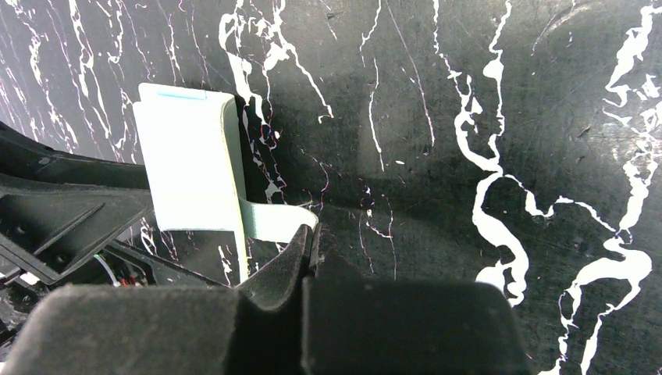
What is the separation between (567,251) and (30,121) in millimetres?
592

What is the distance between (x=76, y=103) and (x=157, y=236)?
0.161 metres

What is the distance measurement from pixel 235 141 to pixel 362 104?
0.093 meters

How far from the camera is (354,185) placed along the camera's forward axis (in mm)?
188

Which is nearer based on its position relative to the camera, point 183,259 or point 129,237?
point 183,259

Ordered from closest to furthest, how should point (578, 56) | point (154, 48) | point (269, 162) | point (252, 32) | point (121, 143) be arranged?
point (578, 56) → point (252, 32) → point (269, 162) → point (154, 48) → point (121, 143)

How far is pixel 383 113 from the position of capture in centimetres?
16.3

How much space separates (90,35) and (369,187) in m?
0.278

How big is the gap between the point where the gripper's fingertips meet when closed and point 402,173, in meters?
0.054

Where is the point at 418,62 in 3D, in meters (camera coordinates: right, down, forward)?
(0.037, -0.055, 0.145)

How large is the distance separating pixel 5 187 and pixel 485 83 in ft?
0.870

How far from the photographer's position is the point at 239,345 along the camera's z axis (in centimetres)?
4.3

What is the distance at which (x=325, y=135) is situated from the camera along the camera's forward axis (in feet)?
0.612

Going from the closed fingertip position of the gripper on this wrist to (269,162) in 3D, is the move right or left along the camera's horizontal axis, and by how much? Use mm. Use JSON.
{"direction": "left", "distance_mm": 32}

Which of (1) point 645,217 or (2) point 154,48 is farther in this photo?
(2) point 154,48

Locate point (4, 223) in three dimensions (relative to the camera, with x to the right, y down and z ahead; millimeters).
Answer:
(-202, 20, 206)

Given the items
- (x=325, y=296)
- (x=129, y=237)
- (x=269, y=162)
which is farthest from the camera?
(x=129, y=237)

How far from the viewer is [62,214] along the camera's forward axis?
0.719ft

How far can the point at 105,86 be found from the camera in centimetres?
29.9

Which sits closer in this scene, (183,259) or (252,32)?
(252,32)

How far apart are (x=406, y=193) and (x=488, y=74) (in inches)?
2.59

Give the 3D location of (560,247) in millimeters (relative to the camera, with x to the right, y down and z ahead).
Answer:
(96, 24, 141)

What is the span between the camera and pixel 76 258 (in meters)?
0.232

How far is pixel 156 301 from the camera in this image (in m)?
0.033

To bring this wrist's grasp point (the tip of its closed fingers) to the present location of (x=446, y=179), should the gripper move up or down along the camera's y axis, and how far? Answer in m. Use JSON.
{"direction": "up", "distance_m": 0.023}

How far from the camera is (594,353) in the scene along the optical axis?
0.149 m

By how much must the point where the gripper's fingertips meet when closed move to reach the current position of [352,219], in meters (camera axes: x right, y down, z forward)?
(0.020, -0.001, 0.049)
